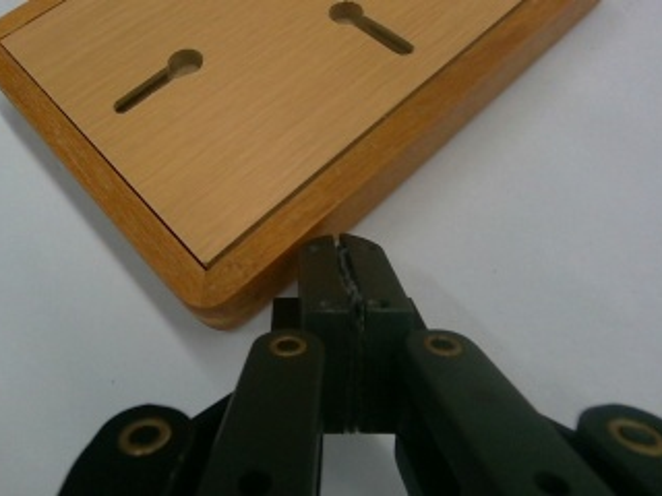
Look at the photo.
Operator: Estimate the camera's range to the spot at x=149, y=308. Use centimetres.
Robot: Approximately 11.4 cm.
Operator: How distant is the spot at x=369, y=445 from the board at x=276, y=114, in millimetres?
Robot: About 86 mm apart.
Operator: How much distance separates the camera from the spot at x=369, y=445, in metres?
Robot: The spot at x=369, y=445 sits about 0.101 m away.
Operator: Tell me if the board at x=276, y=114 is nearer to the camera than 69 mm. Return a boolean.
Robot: false
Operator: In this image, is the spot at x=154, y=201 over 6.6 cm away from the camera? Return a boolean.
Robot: true
